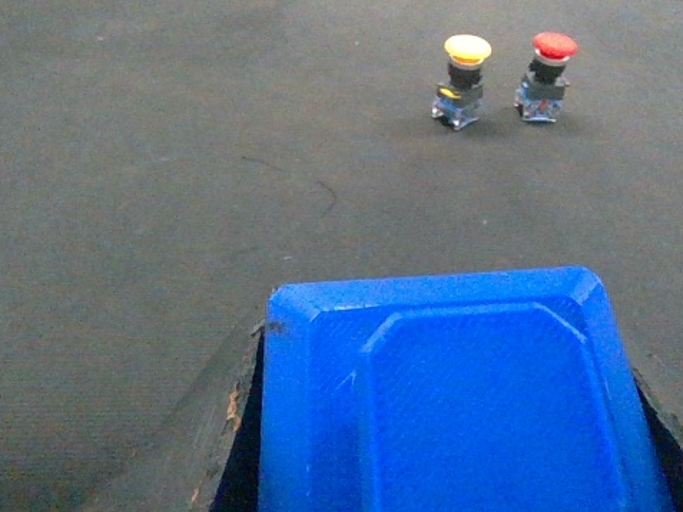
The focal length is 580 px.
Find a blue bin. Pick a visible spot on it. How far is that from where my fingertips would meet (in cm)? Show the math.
Where the fingertips would meet: at (427, 313), depth ≈ 10.0 cm
Blue bin: at (438, 393), depth ≈ 6.9 cm
Forward = object depth − fingertip depth = 6.9 − 10.0 = -3.1 cm
Right of the fingertips ≈ -0.1 cm
Down from the fingertips ≈ 0.3 cm
Straight-line distance = √(forward² + right² + down²) = √((-3.1)² + (-0.1)² + 0.3²) = 3.1 cm
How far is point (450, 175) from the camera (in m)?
0.481
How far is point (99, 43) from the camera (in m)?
0.632
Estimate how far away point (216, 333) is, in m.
0.347
